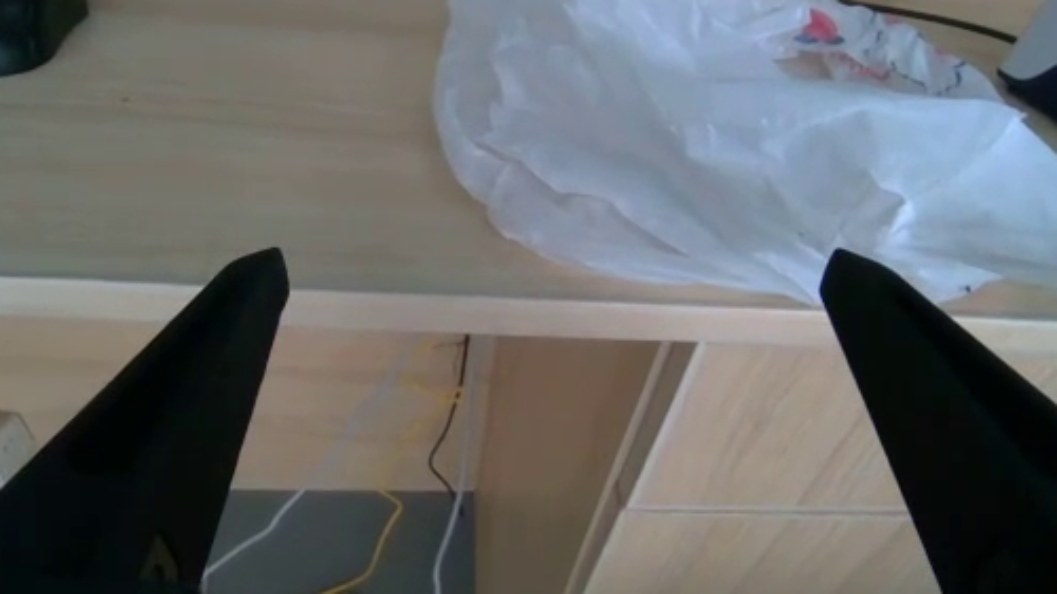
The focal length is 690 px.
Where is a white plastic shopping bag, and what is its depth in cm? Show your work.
Location: (643, 165)
Opposite edges: (441, 61), (1038, 140)
Size in pixels = sqrt((1038 - 441)^2 + (140 - 61)^2) = 602 px
Real size ≈ 25.2 cm
Distance from the camera = focal length * real size / size in pixels = 690 * 25.2 / 602 = 28.9 cm
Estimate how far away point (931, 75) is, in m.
0.39
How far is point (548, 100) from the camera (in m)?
0.31
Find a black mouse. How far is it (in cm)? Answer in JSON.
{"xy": [5, 13], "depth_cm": 34.7}
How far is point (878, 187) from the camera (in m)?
0.22
